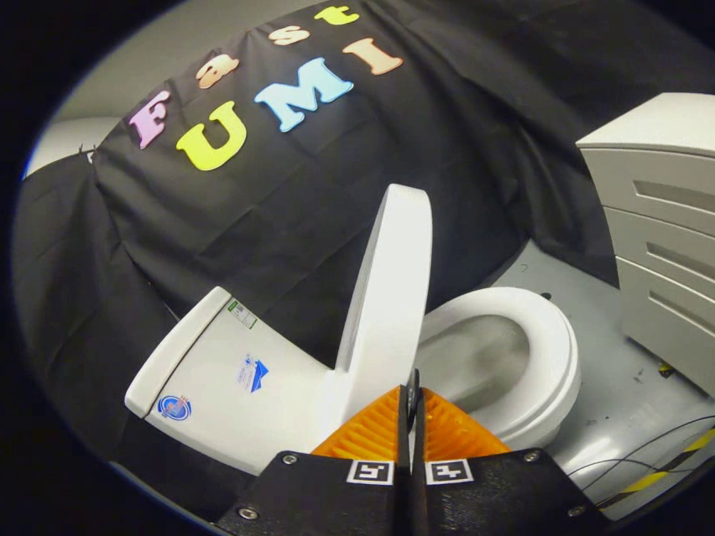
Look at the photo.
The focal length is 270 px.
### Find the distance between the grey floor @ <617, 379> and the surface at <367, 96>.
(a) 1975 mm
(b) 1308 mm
b

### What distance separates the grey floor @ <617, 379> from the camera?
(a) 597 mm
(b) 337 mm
b

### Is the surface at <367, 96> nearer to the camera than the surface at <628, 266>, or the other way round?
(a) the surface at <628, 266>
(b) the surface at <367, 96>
a

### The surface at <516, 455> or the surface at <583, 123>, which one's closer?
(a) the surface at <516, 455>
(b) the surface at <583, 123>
a

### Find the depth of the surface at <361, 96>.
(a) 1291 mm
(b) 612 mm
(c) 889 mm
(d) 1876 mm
c

